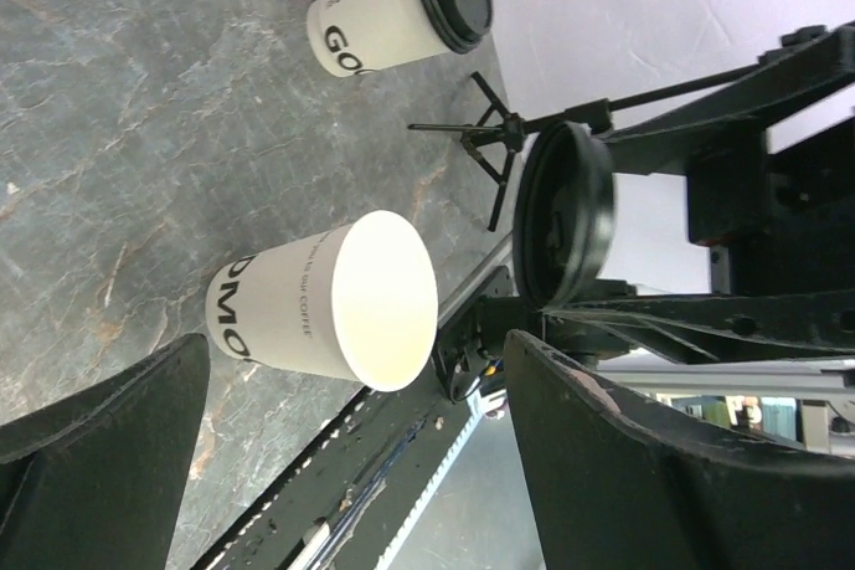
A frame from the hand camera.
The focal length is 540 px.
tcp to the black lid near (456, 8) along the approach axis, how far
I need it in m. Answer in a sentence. Moving straight along its axis, the tool tip reaches the level of the black lid near (456, 8) after 0.261 m.
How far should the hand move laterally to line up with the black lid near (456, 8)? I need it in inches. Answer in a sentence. In the left-right direction, the black lid near (456, 8) is displaced from the claw by 2.5 in to the right.
